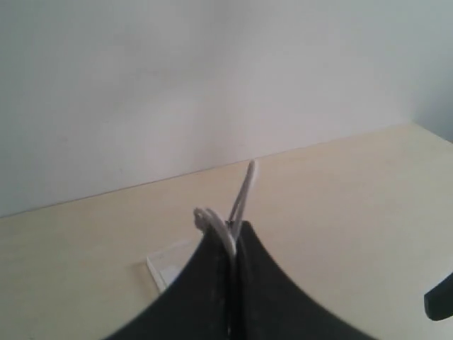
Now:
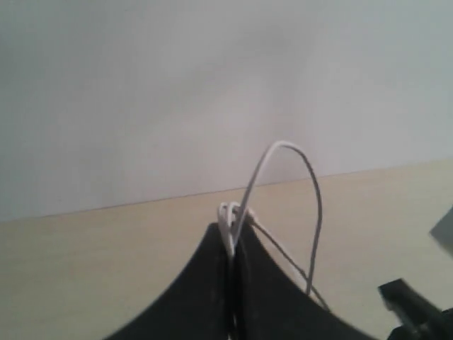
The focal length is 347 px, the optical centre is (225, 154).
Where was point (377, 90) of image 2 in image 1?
[297, 65]
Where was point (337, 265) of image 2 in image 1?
[269, 247]
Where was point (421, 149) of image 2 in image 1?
[342, 122]
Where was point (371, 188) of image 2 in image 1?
[299, 165]
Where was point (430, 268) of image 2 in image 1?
[357, 238]
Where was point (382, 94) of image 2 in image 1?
[302, 69]
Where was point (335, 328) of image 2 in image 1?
on the gripper
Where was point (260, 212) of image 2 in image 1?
[188, 201]
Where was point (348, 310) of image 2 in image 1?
hidden
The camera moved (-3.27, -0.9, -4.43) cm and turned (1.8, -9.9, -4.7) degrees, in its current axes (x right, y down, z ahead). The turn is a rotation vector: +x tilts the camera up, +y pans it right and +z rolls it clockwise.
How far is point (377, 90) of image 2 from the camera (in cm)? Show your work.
Match in image 1: (297, 65)
Lens distortion: small
With the camera's turn undone = (297, 65) rotated by (-1.8, 9.9, 4.7) degrees = (369, 81)
Shift in y = 81 − 90 = -9 px, too small to triangulate
Depth by eye ≈ 66.8 cm
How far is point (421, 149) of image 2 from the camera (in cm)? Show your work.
Match in image 1: (342, 122)
Lens distortion: small
With the camera's turn undone = (342, 122) rotated by (-1.8, 9.9, 4.7) degrees = (415, 144)
Shift in x = 415 − 421 = -6 px, too small to triangulate
Depth by eye ≈ 79.8 cm
